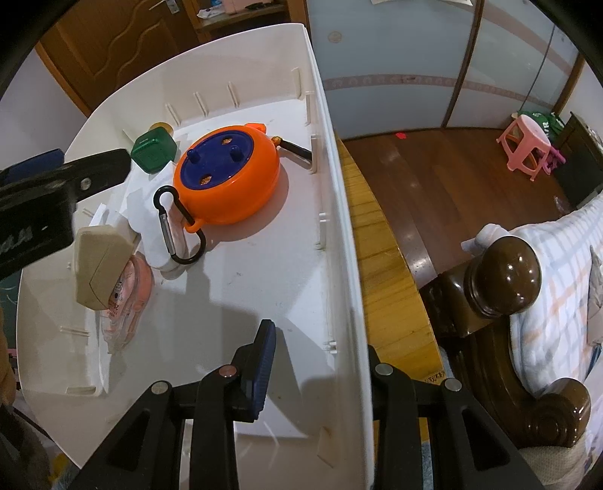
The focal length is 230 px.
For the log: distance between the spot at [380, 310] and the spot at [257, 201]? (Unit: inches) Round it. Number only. 4
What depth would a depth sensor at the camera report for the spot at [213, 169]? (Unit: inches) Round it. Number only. 5
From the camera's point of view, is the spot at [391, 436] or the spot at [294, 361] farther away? spot at [294, 361]
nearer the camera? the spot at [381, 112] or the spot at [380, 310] spot at [380, 310]
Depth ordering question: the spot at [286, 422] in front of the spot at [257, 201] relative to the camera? yep
